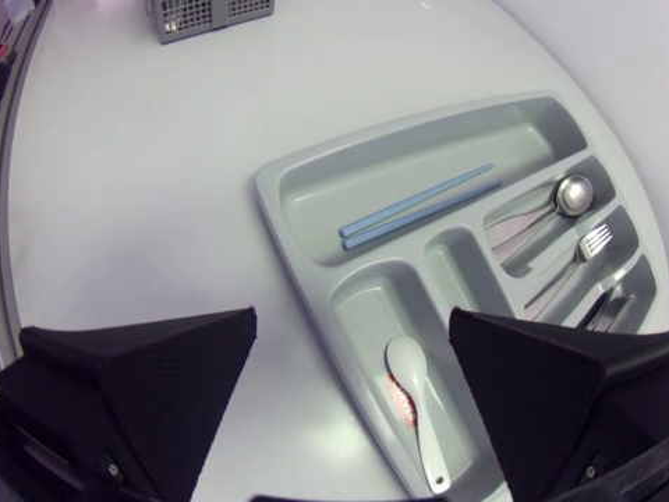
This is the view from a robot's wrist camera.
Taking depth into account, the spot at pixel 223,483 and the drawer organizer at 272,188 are 20.4 centimetres apart.
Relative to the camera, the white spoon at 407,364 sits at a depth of 20.6 centimetres.
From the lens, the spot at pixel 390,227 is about 23.5 centimetres away.
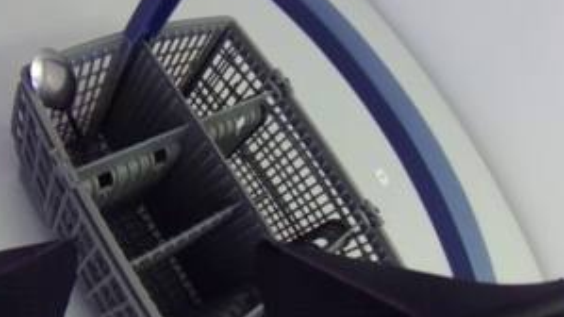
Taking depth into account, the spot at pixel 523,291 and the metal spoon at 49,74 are 20.2 centimetres apart.
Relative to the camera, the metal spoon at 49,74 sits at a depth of 18.1 centimetres.
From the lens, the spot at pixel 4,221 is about 24.1 centimetres away.
